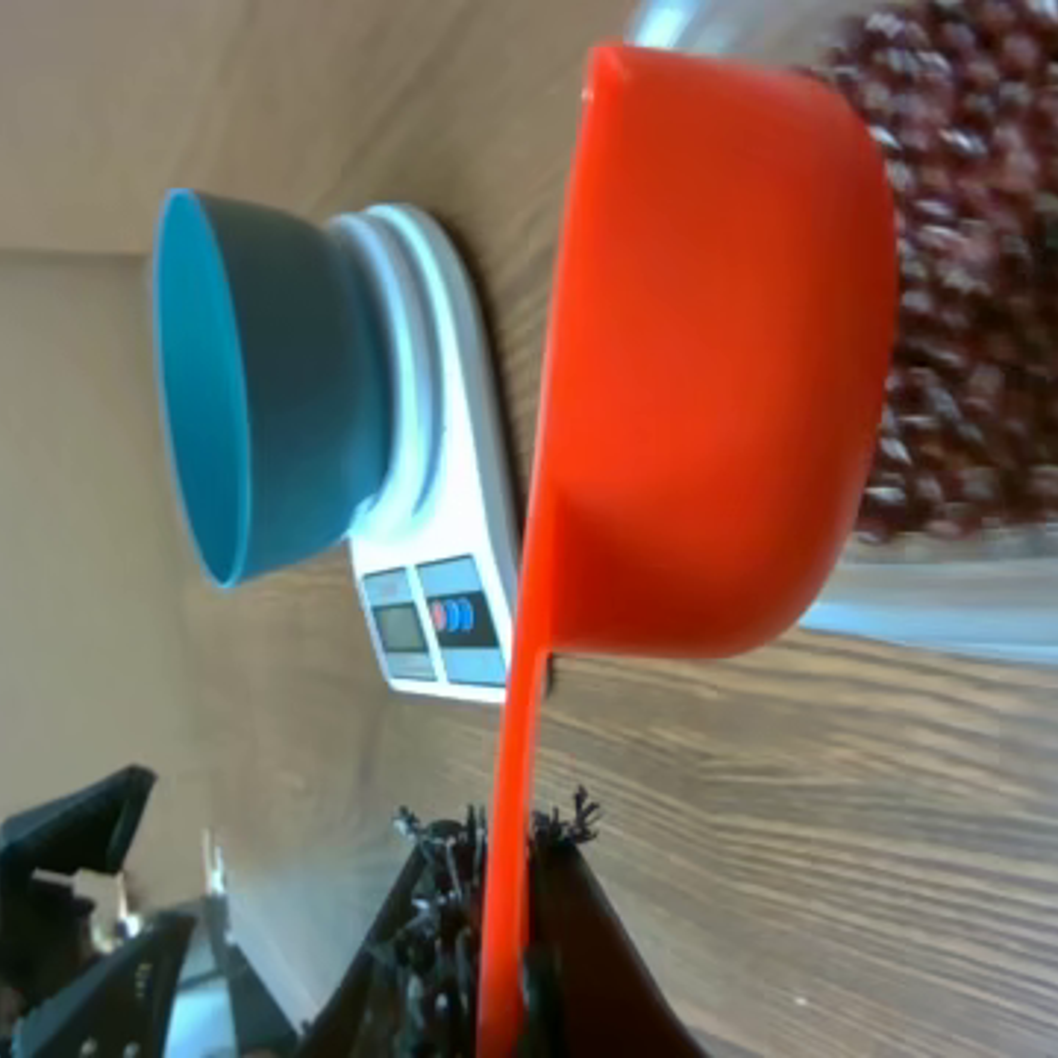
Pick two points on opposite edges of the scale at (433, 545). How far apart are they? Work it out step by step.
Real span ≈ 21.2 cm
Opposite edges: (411, 205), (443, 695)
Span in the image = sqrt((443 - 411)^2 + (695 - 205)^2) = 491 px
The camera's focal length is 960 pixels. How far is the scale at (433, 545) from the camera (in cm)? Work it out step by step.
Depth = focal length * real span / span in the image = 960 * 21.2 / 491 = 41.5 cm
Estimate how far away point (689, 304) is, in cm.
9.0
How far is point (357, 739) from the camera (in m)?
0.607
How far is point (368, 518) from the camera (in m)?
0.411
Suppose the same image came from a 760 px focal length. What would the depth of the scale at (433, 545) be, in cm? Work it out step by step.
Depth = focal length * real span / span in the image = 760 * 21.2 / 491 = 32.8 cm
